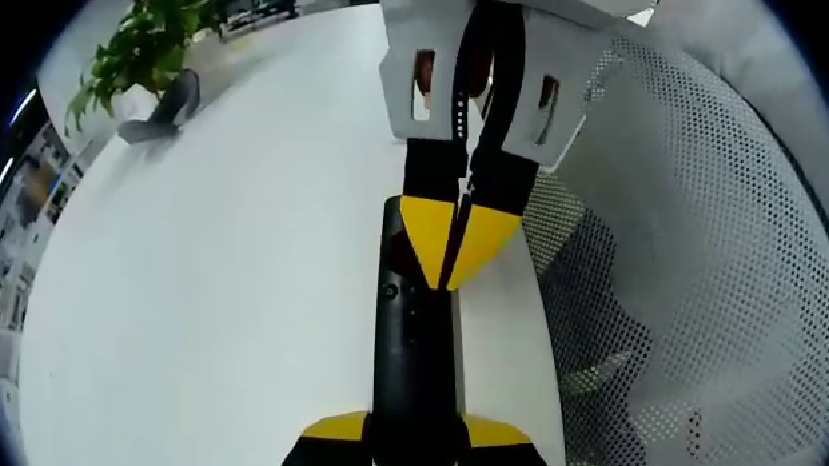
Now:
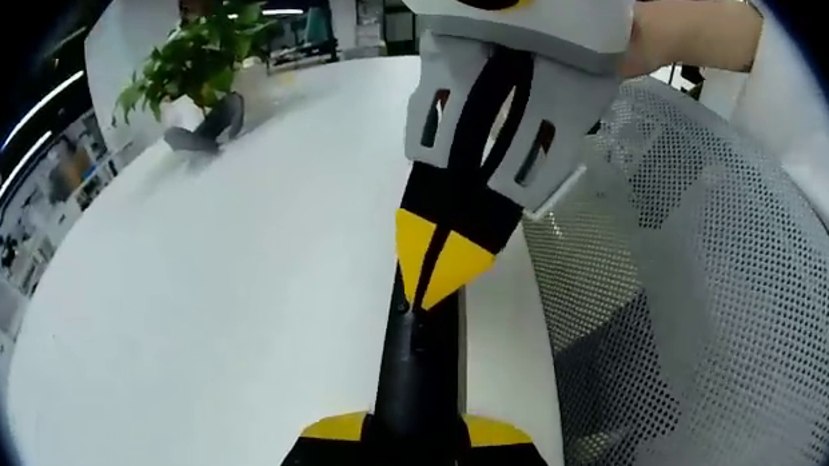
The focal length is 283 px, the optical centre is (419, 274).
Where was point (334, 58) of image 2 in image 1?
[293, 14]
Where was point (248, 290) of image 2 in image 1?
[226, 288]
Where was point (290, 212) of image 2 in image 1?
[257, 192]
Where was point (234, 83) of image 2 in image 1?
[185, 60]
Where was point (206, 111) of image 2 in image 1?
[159, 95]
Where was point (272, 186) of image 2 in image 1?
[236, 164]
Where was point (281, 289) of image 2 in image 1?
[259, 282]
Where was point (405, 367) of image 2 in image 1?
[398, 360]
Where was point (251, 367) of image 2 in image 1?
[244, 373]
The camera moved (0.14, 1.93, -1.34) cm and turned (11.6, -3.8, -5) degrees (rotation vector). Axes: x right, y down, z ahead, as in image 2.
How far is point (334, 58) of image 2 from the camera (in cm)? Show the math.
In image 1: (293, 14)
Lens distortion: too large to triangulate
Depth ≈ 141.1 cm
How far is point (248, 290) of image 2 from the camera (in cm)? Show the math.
In image 1: (226, 288)
Lens distortion: too large to triangulate
Depth ≈ 17.6 cm
